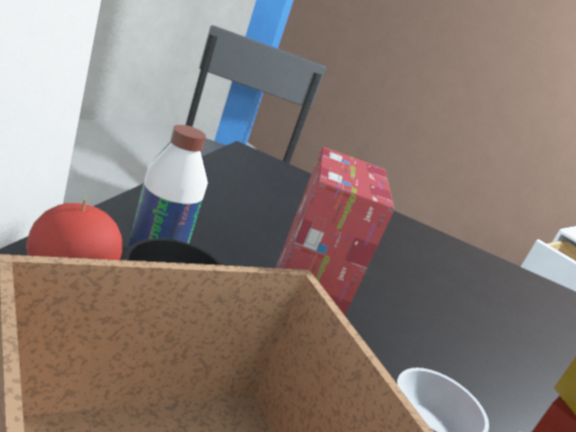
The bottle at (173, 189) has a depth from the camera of 0.500 m.
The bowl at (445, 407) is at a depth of 0.502 m.
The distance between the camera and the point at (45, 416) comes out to 0.357 m.
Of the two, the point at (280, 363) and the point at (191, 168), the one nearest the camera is the point at (280, 363).
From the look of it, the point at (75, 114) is 1.093 m from the camera.
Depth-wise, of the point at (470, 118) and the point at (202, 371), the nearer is the point at (202, 371).
